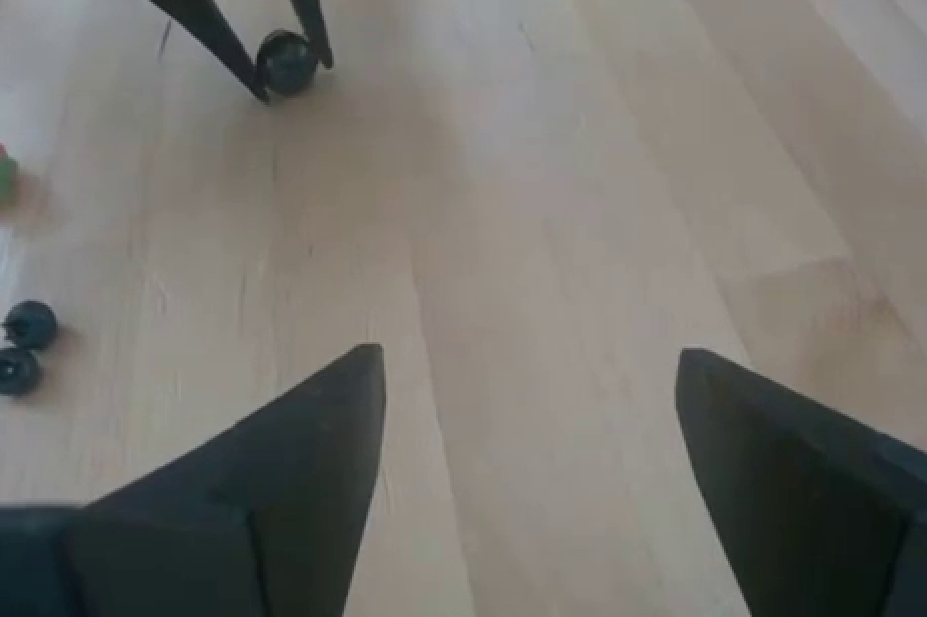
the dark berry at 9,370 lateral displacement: left 0.159 m
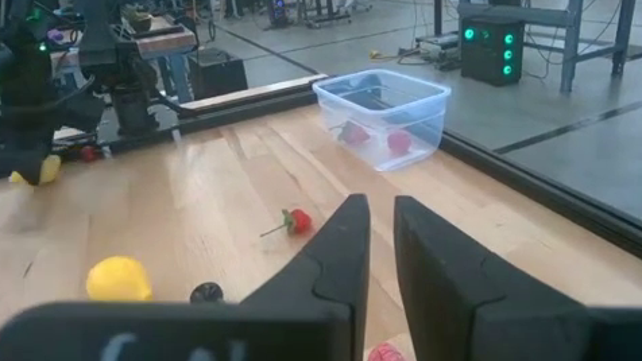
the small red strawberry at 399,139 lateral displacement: right 0.063 m
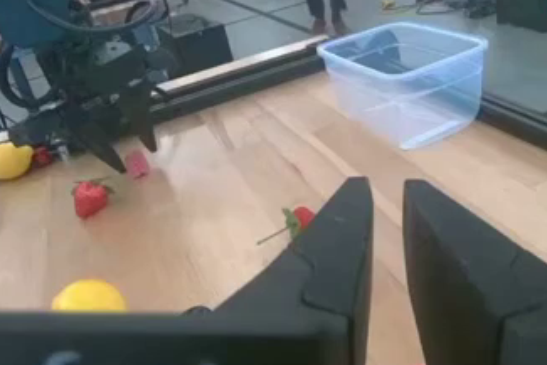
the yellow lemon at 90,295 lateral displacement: left 0.180 m
